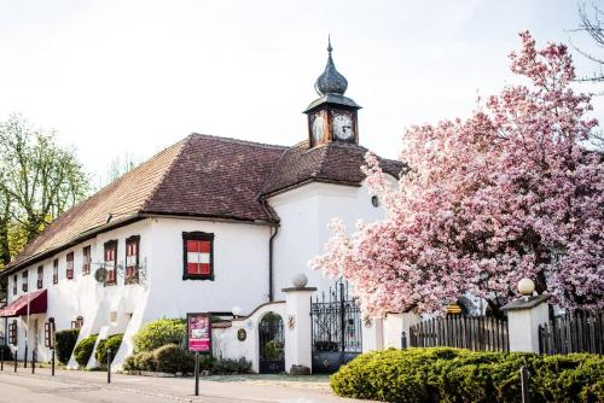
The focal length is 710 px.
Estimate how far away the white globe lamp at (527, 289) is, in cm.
1215.6
